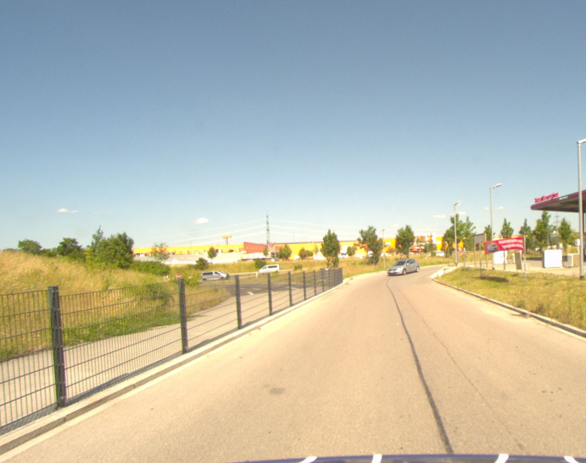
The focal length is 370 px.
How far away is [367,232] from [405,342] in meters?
47.7

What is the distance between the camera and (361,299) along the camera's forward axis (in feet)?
54.7

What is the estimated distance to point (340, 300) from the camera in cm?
1717

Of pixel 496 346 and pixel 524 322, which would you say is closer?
pixel 496 346

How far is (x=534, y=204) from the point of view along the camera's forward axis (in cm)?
3778

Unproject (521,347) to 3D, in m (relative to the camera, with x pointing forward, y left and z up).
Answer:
(6.08, -4.33, -2.16)

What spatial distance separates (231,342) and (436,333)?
456 cm

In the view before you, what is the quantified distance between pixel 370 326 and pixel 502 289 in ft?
28.9

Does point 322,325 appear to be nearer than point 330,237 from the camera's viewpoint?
Yes

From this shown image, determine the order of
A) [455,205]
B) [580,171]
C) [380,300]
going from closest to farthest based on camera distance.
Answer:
[580,171]
[380,300]
[455,205]

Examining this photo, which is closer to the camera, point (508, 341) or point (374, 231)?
point (508, 341)

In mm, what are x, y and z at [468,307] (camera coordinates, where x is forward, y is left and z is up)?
(11894, -6225, -2618)

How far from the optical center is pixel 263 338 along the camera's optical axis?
912 centimetres

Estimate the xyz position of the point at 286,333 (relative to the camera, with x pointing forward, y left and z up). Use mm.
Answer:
(9473, 40, -2578)

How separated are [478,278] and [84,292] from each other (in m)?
18.9

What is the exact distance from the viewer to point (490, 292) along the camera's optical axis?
14.8 metres

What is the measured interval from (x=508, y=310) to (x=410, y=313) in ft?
10.0

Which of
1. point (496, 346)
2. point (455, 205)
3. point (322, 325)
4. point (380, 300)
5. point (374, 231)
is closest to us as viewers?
point (496, 346)

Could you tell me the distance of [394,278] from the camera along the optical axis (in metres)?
32.3

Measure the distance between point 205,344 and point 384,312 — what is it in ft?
19.7

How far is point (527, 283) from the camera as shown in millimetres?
13350

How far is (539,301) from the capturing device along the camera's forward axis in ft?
34.3

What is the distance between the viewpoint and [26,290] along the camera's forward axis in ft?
55.2
